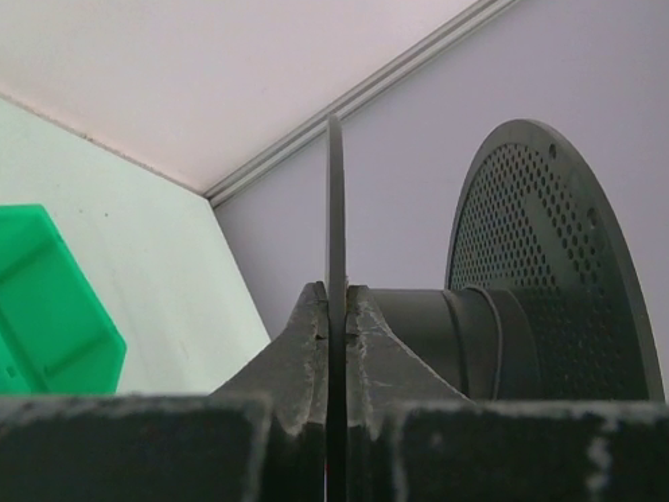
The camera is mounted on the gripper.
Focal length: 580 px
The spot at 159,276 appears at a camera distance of 0.747 m.
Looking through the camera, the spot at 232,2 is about 0.725 m away.
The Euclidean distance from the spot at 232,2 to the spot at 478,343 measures 0.669 m.
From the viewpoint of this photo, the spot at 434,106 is 0.970 m away.
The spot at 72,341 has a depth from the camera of 0.478 m.
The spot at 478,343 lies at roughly 0.179 m from the camera.
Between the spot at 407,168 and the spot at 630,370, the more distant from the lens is the spot at 407,168.
